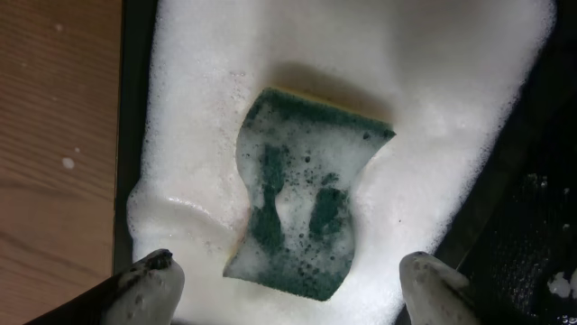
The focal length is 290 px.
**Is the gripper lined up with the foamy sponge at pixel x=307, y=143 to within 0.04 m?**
Yes.

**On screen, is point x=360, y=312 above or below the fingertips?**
Below.

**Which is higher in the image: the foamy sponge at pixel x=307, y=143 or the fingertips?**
The foamy sponge at pixel x=307, y=143.

